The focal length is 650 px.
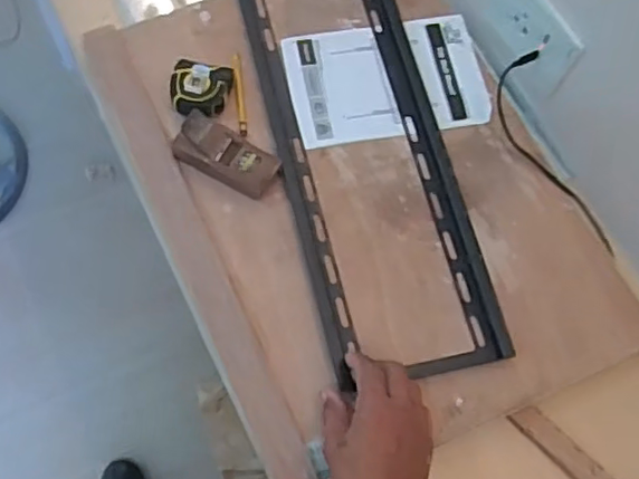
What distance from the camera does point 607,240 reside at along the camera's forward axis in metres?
0.68

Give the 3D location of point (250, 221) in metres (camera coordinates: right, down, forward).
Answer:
(-0.070, -0.016, 0.652)

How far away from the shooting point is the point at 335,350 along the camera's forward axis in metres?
0.60

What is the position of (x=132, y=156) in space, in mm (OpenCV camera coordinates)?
(-195, -84, 672)

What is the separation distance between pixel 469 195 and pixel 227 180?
0.24 metres

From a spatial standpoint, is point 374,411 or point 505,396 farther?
point 505,396

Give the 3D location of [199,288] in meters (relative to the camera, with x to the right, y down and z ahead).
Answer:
(-0.117, 0.048, 0.621)

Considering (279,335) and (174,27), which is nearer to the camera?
(279,335)

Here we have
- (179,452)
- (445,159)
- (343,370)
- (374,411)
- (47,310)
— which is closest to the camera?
(374,411)

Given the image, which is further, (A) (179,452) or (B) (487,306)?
(A) (179,452)

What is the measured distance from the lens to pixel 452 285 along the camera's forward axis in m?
0.65

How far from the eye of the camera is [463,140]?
70.7 centimetres

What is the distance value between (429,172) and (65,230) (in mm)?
1087

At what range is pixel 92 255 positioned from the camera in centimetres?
150.5

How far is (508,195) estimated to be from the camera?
68.7 cm

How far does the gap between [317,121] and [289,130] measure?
3.1 centimetres

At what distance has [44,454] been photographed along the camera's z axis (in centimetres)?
137.5

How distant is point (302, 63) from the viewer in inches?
28.81

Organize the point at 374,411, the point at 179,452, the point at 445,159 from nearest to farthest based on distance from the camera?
1. the point at 374,411
2. the point at 445,159
3. the point at 179,452

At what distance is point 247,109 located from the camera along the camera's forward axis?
692mm

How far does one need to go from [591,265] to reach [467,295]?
125mm

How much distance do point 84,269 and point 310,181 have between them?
99.6 centimetres

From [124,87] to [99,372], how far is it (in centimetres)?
93.3
